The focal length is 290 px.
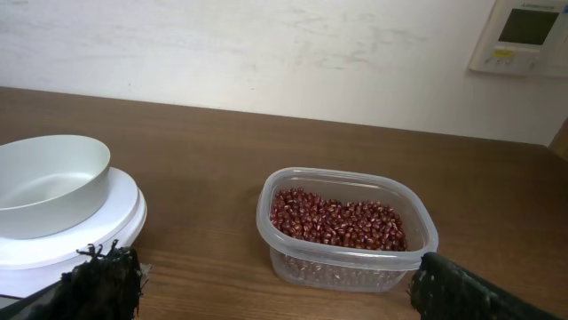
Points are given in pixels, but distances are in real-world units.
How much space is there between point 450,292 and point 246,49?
1.832 feet

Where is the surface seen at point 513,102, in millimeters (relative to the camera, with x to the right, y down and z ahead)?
(481, -118, 592)

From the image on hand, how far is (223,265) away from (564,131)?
756 mm

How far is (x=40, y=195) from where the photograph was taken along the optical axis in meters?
0.29

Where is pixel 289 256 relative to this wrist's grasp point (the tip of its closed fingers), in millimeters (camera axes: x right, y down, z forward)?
(7, 49, 153)

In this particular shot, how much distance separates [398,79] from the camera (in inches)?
22.78

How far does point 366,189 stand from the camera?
32.0 cm

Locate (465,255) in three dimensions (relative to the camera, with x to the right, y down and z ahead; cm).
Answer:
(21.6, 11.3, 33.5)

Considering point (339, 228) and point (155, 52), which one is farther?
point (155, 52)

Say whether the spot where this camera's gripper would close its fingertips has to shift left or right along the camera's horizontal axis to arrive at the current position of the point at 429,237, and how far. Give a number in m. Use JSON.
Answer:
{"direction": "right", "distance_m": 0.128}

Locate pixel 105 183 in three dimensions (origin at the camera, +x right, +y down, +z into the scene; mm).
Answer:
(-173, 24, 282)

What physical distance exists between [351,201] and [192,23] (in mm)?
449

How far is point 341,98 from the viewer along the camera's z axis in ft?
1.98

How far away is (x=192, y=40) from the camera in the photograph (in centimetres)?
55.8

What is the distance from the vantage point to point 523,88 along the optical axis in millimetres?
576

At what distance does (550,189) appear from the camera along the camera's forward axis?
479 millimetres

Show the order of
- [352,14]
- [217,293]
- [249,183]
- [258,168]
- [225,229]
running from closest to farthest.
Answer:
[217,293], [225,229], [249,183], [258,168], [352,14]

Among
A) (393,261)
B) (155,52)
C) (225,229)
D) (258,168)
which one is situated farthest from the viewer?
(155,52)

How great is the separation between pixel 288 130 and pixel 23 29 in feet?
1.82

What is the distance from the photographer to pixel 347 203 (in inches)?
12.73

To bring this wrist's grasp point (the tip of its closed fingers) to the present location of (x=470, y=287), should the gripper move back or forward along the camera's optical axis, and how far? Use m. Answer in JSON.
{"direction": "back", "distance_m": 0.026}

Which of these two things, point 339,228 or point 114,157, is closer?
point 339,228

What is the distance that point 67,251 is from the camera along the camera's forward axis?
0.811ft

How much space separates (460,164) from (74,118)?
712 millimetres

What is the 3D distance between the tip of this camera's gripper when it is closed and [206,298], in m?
0.20

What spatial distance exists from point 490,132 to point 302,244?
23.99 inches

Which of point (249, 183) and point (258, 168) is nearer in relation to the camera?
point (249, 183)
